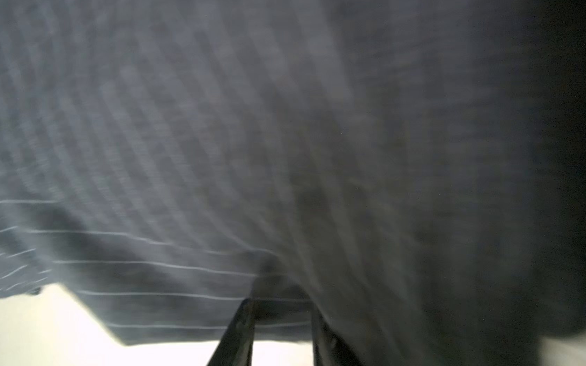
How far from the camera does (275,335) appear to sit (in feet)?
0.349

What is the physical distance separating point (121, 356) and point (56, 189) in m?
0.128

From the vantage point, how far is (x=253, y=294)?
103 millimetres

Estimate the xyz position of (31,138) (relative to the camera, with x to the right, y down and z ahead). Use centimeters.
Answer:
(-8.4, -1.3, 7.2)

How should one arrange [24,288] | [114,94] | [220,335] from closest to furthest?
[114,94]
[220,335]
[24,288]

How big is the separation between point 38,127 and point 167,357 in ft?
0.424

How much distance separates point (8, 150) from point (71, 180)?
0.081 feet

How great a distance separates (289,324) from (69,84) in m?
0.112

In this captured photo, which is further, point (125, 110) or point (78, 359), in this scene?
point (78, 359)

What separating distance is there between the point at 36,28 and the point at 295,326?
131 mm

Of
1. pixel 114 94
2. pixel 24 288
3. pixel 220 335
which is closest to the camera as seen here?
pixel 114 94

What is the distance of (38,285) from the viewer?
5.57 inches

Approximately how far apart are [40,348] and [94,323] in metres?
0.080

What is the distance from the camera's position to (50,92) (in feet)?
0.225

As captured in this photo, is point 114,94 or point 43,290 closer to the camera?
point 114,94

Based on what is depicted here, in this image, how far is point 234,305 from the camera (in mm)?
107

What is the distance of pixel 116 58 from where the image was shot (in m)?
0.059

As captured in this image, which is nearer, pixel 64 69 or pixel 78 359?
pixel 64 69

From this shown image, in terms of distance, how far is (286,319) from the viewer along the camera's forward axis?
103 millimetres

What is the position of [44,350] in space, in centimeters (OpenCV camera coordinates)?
(-19.2, 12.1, 17.4)

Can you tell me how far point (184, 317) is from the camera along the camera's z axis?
0.365 feet

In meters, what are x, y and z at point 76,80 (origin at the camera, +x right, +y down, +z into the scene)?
(-0.063, -0.028, 0.065)

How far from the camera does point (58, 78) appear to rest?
6.7 centimetres
